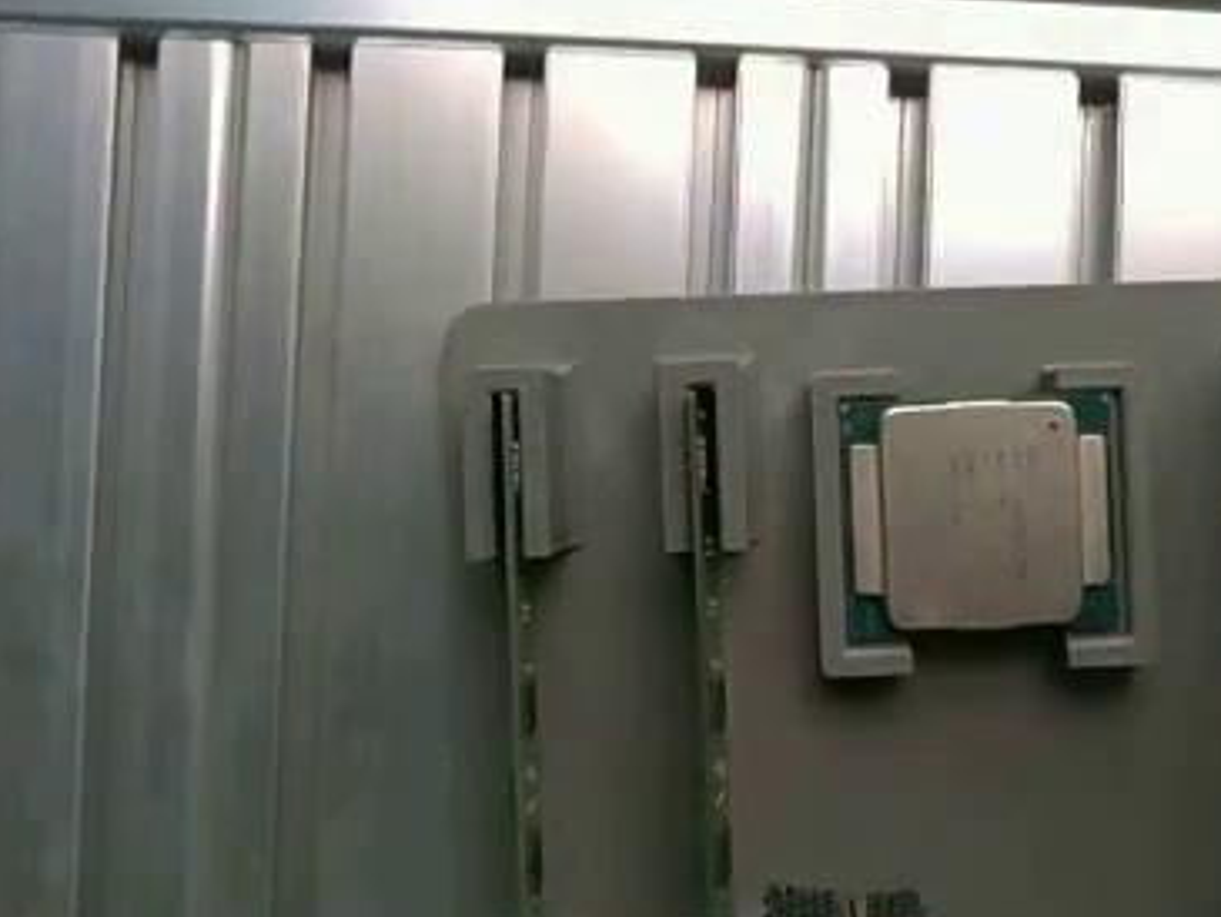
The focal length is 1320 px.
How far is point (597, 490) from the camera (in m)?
0.263
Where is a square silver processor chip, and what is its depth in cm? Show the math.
Position in the image: (981, 476)
Edges: (978, 402), (985, 626)
Size in the image = sqrt((985 - 978)^2 + (626 - 402)^2) = 224 px
Real size ≈ 4.2 cm
Distance = focal length * real size / size in the image = 1320 * 4.2 / 224 = 24.8 cm
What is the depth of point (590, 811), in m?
0.260
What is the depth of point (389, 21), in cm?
27.3
